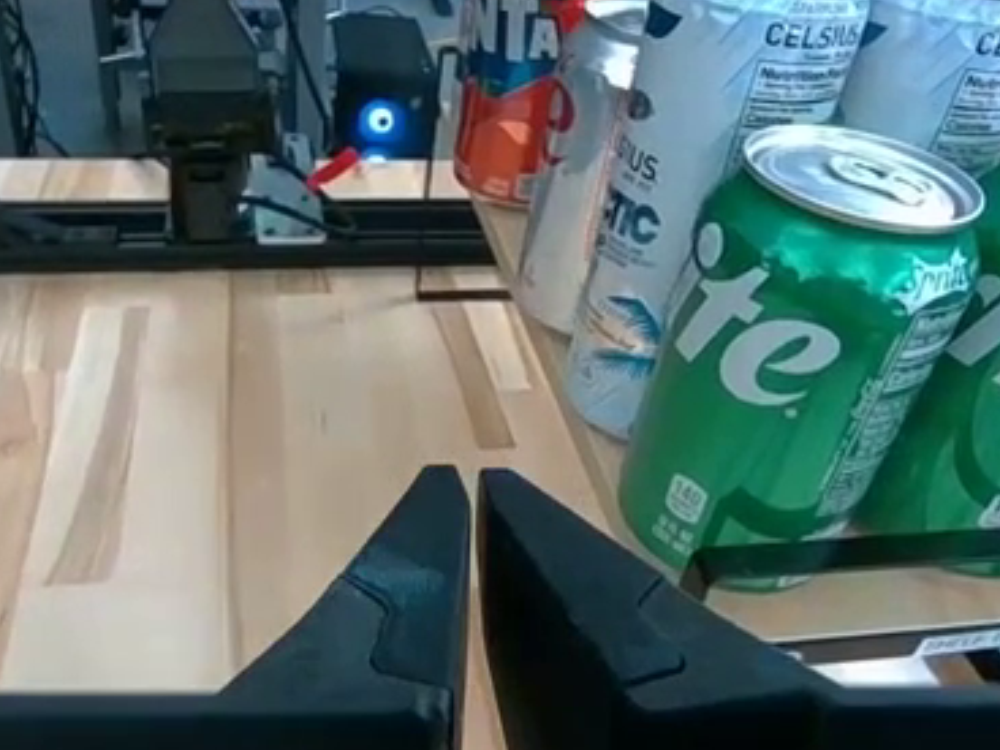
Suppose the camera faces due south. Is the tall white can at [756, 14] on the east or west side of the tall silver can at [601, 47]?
west
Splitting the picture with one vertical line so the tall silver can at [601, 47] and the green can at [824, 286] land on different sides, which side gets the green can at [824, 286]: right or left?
right
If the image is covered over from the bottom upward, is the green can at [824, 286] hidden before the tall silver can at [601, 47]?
yes
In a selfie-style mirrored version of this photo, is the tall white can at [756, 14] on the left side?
yes
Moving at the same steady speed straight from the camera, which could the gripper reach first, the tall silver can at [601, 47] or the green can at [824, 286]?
the green can
